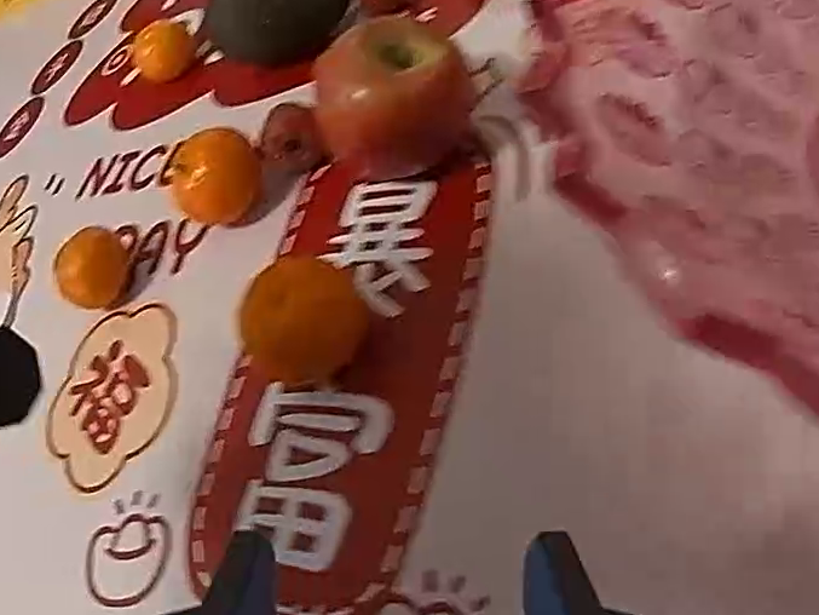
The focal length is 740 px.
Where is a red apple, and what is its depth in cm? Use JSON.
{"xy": [392, 84], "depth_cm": 25.7}
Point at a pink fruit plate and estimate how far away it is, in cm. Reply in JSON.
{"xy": [802, 231], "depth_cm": 20.3}
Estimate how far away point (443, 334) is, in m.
0.257
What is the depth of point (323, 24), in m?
0.358
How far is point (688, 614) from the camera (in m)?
0.181
